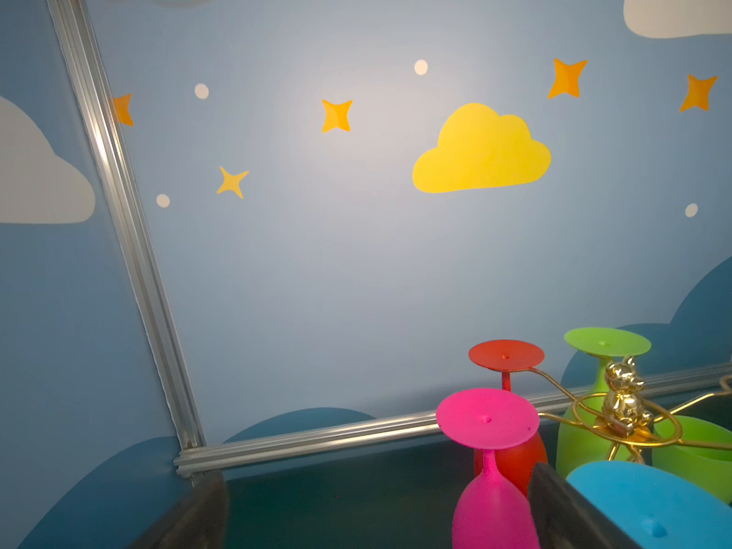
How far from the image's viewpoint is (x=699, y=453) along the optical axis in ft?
1.172

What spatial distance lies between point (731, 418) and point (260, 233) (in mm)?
986

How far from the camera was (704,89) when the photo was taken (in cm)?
56.1

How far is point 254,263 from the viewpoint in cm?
54.7

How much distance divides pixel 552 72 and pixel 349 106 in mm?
342

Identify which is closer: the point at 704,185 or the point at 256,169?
the point at 256,169

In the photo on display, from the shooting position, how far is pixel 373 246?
0.560 m

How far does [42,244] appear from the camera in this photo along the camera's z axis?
403 millimetres

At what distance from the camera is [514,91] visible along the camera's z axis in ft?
1.766

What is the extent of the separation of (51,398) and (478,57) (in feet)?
2.446

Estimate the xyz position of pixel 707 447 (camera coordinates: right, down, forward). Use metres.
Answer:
(0.418, 0.196, 0.347)

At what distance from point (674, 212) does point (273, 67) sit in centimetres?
76.3

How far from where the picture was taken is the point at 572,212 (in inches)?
22.80

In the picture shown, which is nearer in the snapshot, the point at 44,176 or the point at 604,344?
the point at 604,344

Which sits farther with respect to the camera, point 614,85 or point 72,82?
point 614,85

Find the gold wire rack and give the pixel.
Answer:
(622, 404)

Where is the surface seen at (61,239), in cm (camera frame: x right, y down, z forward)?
(-40.5, -4.2, 42.9)

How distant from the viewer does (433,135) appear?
0.539 meters
